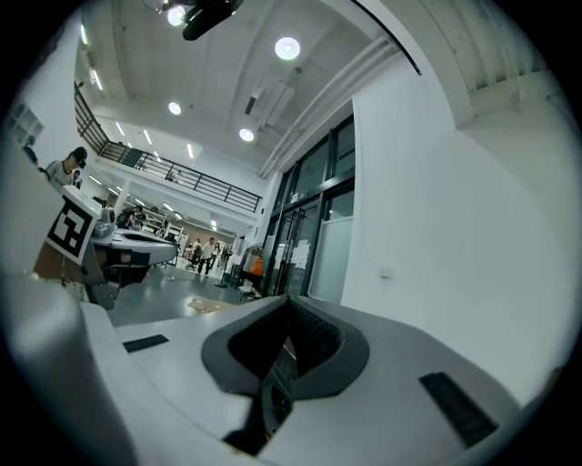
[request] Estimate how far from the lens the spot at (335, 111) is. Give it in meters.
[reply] 2.461 meters from the camera.
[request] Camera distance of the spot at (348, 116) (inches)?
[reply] About 98.4 inches.
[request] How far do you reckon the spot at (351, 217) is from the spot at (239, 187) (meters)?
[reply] Roughly 4.539 meters in a straight line.
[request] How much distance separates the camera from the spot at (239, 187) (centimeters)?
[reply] 502.6 centimeters.
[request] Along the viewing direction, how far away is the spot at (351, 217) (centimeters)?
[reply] I'd say 180.5 centimeters.
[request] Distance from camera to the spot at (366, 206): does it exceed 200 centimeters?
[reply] no
